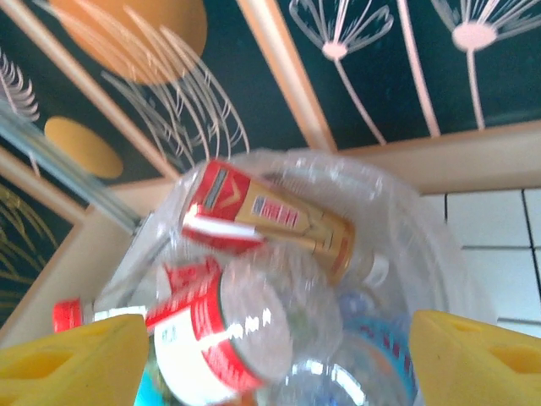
Approach-axis distance from fingertips to the label at column 201, row 367, please. Give it in centimetres. ~3.5 centimetres.
Give me the in-plane correction for aiming the gripper at the label at column 201, row 367. Give it in centimetres. Left by 3.4 centimetres / down by 6.1 centimetres.
